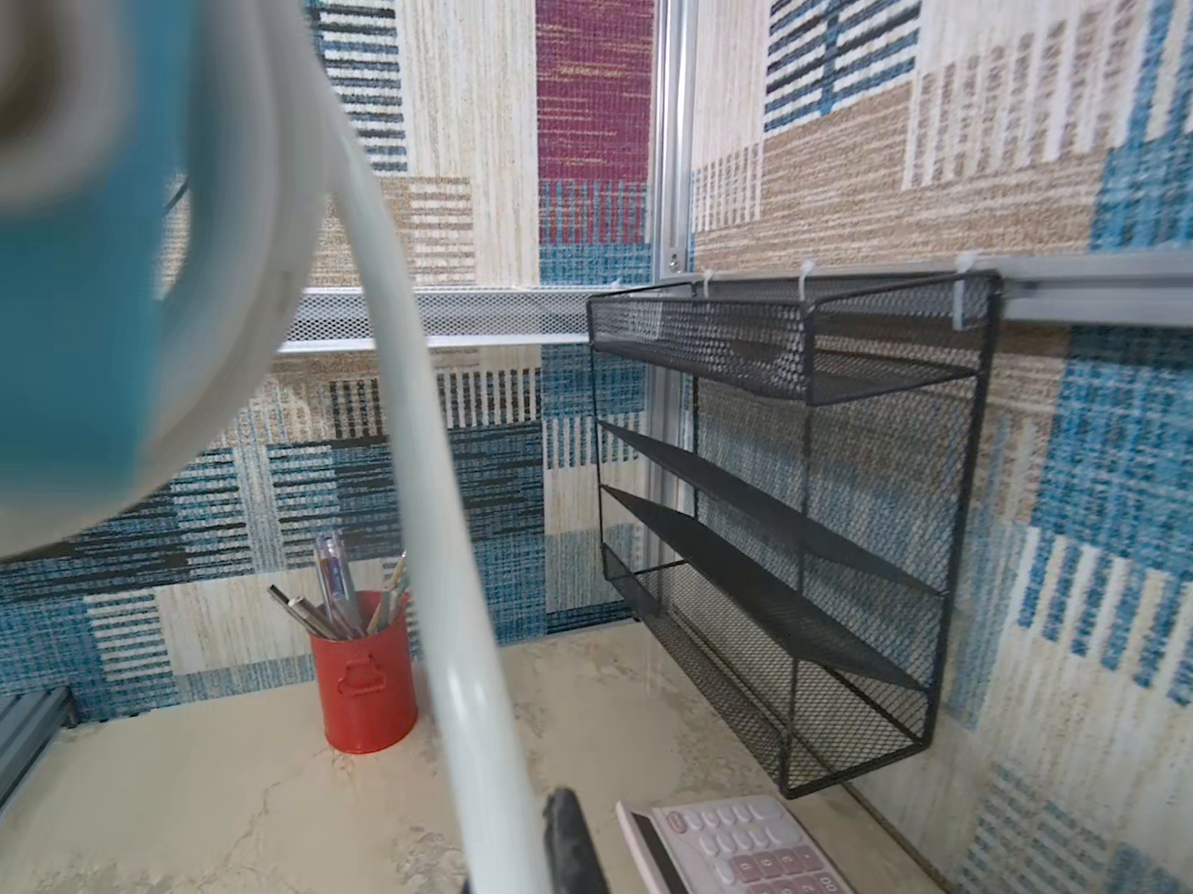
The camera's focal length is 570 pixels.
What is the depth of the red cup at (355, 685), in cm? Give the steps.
Real size: about 8.4 cm
Edges: (319, 691), (411, 677)
Size in the image = sqrt((411 - 319)^2 + (691 - 677)^2) = 93 px
Depth = focal length * real size / size in the image = 570 * 8.4 / 93 = 51.5 cm
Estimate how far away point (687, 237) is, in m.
0.66
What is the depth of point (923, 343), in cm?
35.9
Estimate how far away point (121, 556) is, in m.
0.64
